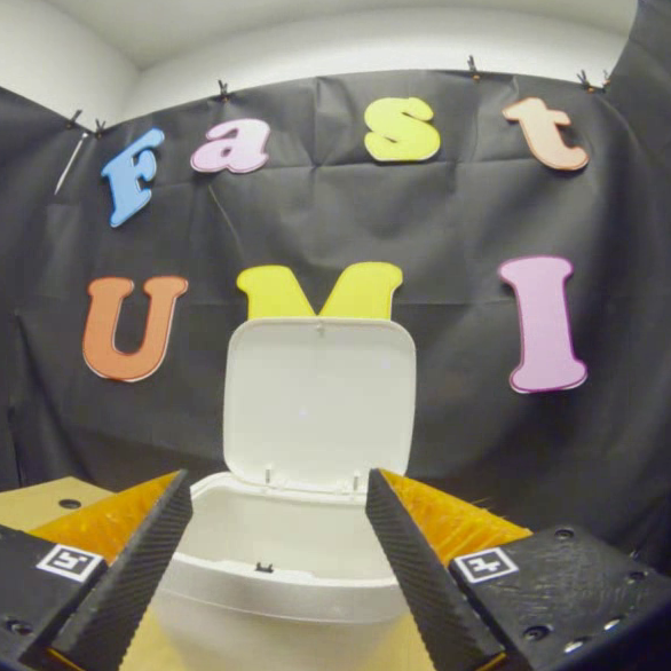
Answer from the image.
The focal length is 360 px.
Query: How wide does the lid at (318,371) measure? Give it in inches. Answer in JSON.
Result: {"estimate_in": 7.4}
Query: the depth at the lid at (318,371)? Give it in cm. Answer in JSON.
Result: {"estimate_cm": 34.8}
